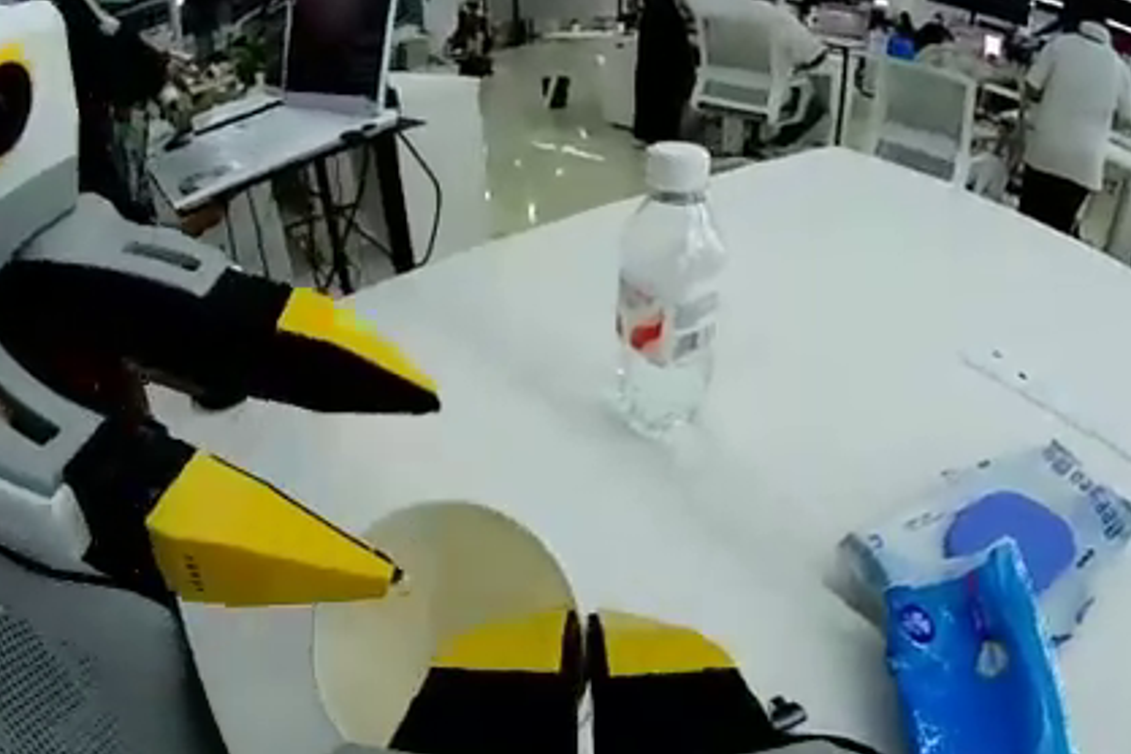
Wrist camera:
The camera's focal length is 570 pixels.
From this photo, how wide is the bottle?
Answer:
0.053 meters
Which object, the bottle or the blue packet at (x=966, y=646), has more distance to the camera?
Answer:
the bottle
